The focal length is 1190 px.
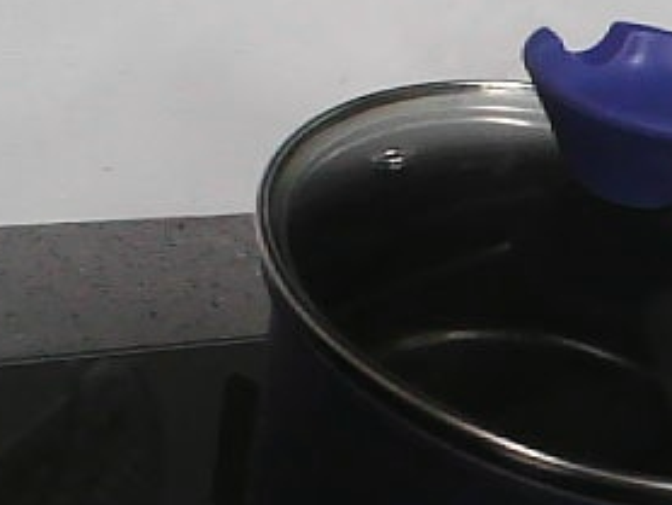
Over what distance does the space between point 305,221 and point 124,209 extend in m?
0.276

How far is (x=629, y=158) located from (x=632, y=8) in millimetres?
326

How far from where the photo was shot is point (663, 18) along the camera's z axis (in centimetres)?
56.1

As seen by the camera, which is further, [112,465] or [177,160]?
[177,160]

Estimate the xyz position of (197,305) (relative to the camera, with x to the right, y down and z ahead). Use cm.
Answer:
(-5.6, 2.1, 49.8)

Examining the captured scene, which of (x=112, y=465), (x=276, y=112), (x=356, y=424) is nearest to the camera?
(x=112, y=465)

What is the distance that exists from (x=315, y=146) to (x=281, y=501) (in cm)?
8.6

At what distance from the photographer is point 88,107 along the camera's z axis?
1.678 ft

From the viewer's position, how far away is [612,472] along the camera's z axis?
216 mm

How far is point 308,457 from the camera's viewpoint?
10.46 inches

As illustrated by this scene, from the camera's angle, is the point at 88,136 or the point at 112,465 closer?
the point at 112,465

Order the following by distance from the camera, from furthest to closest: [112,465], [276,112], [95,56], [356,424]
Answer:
[276,112]
[95,56]
[356,424]
[112,465]

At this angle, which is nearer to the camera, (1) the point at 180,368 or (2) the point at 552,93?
(2) the point at 552,93

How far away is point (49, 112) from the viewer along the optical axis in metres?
0.508

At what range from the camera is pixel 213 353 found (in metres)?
0.472

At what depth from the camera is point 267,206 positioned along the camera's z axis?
28.0cm

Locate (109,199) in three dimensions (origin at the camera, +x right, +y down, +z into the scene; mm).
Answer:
(-98, -24, 538)

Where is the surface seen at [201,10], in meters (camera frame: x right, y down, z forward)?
(-0.056, -0.101, 0.500)

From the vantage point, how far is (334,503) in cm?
26.0

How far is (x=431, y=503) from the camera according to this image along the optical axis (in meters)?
0.239

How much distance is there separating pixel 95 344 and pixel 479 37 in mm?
216

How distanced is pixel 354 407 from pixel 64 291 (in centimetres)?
27.6

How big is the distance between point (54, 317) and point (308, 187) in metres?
0.220
